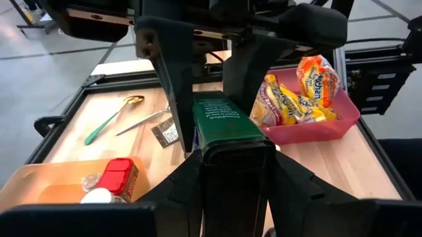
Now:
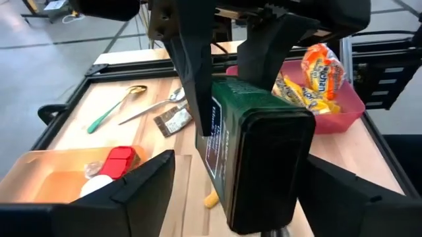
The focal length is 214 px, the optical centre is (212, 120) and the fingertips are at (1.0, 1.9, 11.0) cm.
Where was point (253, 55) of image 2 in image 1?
[235, 73]
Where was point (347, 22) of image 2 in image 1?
[323, 41]
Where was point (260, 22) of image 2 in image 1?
[242, 41]
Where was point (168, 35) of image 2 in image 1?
[154, 56]
